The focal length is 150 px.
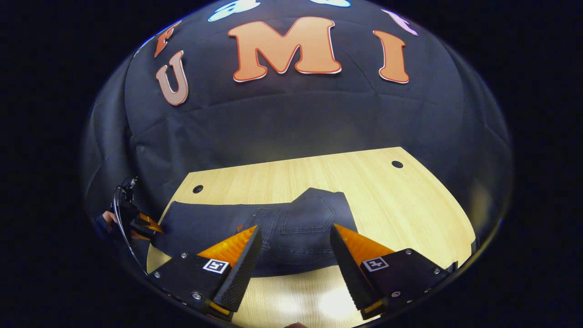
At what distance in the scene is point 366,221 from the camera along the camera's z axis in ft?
1.055

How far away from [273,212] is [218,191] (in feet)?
0.935

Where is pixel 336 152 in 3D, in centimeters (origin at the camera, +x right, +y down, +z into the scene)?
(19.0, -7.5, 60.7)

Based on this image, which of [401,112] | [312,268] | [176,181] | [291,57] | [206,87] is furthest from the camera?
[176,181]

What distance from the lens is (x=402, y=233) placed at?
25.8 centimetres

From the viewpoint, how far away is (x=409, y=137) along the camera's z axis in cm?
54.3

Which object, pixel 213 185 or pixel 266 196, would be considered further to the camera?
pixel 213 185

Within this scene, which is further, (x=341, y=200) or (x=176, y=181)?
(x=176, y=181)

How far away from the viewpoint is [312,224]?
0.926 feet

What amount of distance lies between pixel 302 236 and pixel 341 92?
0.493 metres

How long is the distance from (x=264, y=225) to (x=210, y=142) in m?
0.477

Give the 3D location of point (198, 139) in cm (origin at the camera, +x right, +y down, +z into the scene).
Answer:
(-42.3, -14.5, 54.8)

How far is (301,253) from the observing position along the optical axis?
0.244m

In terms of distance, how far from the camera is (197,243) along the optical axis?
0.968 feet

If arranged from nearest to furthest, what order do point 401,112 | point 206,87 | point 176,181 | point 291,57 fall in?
point 291,57 < point 206,87 < point 401,112 < point 176,181

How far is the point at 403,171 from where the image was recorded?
1.518ft

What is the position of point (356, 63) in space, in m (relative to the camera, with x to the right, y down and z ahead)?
(0.210, -0.389, 0.329)

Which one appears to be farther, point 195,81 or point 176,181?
point 176,181

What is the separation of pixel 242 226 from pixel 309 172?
1.021ft

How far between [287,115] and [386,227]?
1.641 ft

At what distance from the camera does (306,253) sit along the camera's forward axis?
243mm

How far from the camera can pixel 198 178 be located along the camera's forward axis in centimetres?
59.7

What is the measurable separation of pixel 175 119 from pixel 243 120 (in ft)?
1.170
